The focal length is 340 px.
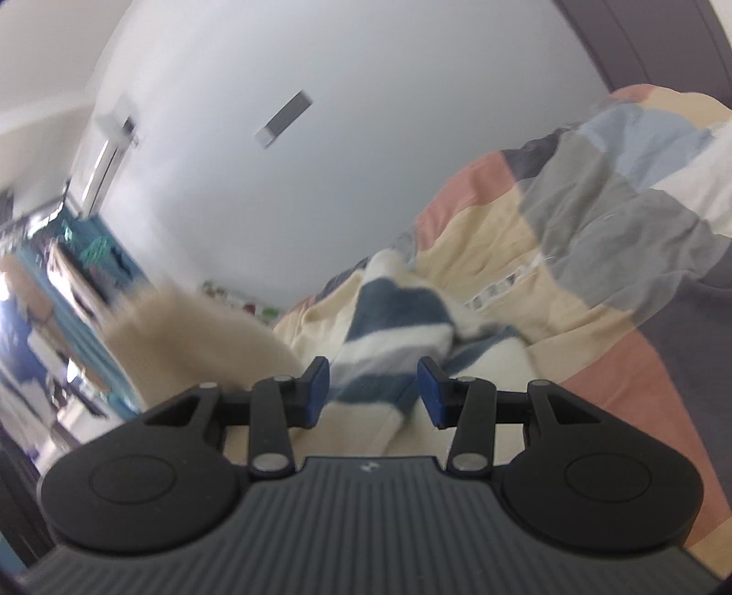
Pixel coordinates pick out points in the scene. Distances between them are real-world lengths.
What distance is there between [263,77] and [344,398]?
5.455 ft

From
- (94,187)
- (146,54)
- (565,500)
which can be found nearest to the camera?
(565,500)

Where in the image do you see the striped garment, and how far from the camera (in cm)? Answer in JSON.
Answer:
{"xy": [394, 321], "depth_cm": 38.6}

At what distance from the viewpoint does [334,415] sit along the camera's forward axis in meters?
0.33

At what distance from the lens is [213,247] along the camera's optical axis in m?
2.02

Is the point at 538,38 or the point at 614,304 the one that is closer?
the point at 614,304

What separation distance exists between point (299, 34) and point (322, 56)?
0.574 ft

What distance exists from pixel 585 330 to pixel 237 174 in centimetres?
187.1

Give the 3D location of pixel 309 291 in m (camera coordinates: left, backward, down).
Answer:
(0.398, -2.082, 0.044)

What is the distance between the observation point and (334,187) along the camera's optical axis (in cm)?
169.6

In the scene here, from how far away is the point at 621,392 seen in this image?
181 mm

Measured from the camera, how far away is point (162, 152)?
169.1 cm

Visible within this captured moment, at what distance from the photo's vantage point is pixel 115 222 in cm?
203.8

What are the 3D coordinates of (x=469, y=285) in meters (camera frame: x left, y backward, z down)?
(-0.126, -0.433, 0.001)

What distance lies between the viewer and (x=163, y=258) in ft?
7.03

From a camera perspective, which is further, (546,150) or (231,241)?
(231,241)

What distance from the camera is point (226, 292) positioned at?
84.58 inches

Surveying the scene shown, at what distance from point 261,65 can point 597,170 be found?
1.64 meters
